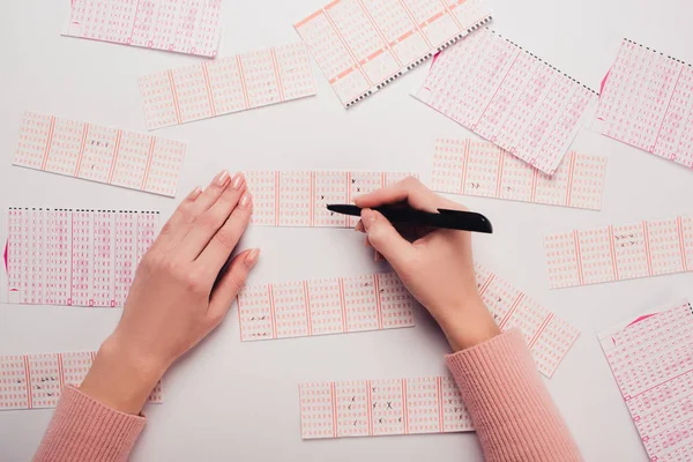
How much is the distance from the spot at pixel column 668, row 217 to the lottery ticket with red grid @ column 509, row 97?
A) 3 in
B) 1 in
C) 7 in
C
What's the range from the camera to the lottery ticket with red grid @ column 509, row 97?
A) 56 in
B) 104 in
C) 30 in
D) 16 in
C
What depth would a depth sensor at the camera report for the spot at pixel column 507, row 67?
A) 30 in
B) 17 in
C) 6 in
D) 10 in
A
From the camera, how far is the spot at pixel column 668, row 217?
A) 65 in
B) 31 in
B
